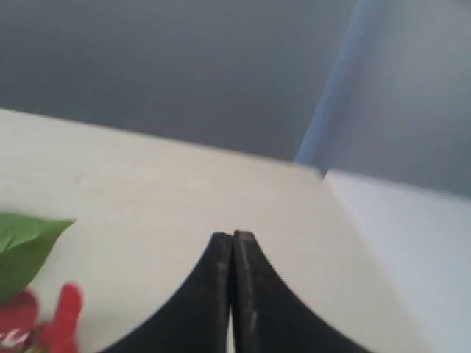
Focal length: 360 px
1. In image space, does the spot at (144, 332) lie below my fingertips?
Yes
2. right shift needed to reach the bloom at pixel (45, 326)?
No
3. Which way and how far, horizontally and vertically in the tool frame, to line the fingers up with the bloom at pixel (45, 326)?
Left: 0.157 metres, down: 0.166 metres
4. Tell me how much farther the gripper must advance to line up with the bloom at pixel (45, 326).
0.141 metres
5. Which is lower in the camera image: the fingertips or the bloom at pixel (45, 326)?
The bloom at pixel (45, 326)
